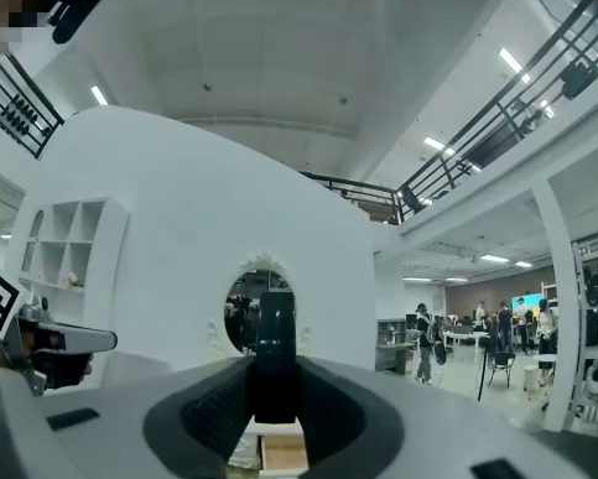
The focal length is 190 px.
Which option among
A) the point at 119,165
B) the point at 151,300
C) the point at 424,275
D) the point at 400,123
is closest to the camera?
the point at 151,300

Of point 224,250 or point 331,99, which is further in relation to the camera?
point 331,99

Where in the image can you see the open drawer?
[282,456]

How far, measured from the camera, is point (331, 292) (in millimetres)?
1215

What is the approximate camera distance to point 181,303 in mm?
988

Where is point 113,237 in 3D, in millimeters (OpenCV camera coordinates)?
(-1286, -65, 944)

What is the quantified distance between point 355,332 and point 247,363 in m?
1.295

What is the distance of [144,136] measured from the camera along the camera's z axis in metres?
1.357

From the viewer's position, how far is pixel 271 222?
128.2 cm

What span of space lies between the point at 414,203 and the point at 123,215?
4312 millimetres

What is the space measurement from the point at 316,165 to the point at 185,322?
5.881 m

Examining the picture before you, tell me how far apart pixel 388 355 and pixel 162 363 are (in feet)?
14.702

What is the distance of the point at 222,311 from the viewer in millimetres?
1020

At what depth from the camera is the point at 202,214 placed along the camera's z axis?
120.6 centimetres

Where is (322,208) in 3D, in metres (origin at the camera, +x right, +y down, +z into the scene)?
(0.179, -0.236, 1.434)

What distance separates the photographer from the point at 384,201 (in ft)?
12.639

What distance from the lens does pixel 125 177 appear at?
118.1 centimetres

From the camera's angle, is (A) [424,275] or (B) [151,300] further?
(A) [424,275]
